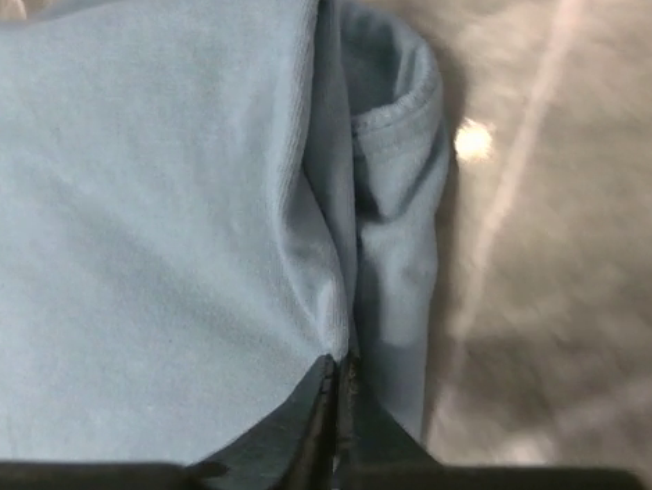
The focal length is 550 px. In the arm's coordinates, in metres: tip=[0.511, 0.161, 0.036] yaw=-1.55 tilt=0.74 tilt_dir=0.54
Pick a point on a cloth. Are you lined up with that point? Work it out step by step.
Cloth: pixel (174, 181)
Going straight down, the gripper lands at: (358, 356)
Gap right in the image ~ -0.055 m
Gap up in the image ~ 0.050 m
Image right, in the arm's axes = (cos(yaw), sin(yaw)) = (cos(-1.55), sin(-1.55)) = (0.021, -1.000)
Image up, in the arm's axes = (-sin(yaw), cos(yaw)) = (1.000, 0.021)
Move = gap right * image right + gap up * image up = -0.055 * (0.021, -1.000) + 0.050 * (1.000, 0.021) = (0.049, 0.056) m
Goal = tip + move = (0.511, 0.161) + (0.049, 0.056) = (0.560, 0.217) m
Length of the move = sqrt(0.049**2 + 0.056**2) = 0.074 m
Lined up (within 0.02 m)? 0.074 >= 0.02, so no
